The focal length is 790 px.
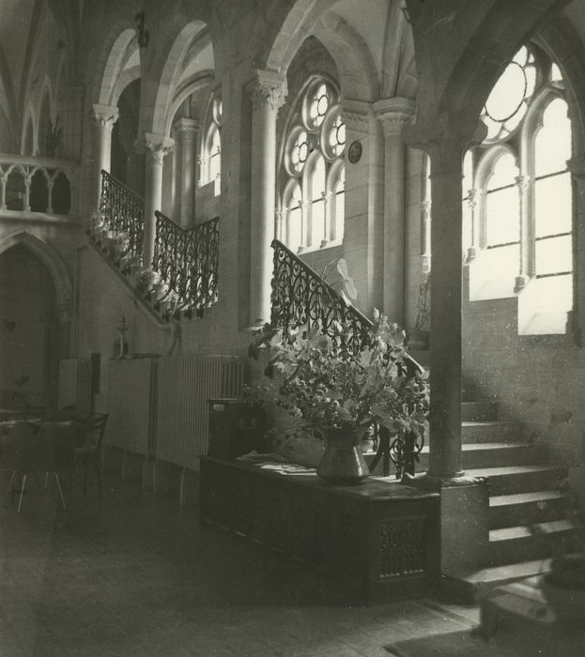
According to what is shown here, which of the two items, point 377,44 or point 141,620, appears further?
point 377,44

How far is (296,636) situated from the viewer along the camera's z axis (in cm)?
418

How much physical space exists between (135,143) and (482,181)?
4723mm

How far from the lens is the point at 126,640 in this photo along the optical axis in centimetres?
406

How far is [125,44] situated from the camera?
11828 mm

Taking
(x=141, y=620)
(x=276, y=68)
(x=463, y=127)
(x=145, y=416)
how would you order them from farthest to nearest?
1. (x=145, y=416)
2. (x=276, y=68)
3. (x=463, y=127)
4. (x=141, y=620)

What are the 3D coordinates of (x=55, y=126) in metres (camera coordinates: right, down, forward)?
(-3.93, -3.36, 13.16)

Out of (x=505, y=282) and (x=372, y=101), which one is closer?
(x=505, y=282)

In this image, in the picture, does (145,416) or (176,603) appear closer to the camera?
(176,603)

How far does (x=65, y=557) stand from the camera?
18.7ft

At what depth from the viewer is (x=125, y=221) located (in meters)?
11.2

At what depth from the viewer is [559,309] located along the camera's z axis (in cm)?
739

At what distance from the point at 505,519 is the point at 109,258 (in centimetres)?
727

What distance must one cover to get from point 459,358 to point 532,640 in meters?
2.64

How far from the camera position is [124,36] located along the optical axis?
38.3 feet

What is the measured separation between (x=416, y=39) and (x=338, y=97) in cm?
601

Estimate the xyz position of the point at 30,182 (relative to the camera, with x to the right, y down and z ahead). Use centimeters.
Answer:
(-408, -227, 1234)

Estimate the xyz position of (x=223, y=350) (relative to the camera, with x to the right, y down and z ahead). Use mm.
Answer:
(-691, 222, 7996)

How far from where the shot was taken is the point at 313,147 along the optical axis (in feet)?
38.8

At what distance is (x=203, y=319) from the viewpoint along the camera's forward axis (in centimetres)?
849

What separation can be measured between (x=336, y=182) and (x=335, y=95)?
1.24 metres

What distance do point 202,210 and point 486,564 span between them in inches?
417

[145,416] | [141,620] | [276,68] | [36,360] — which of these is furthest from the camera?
[36,360]
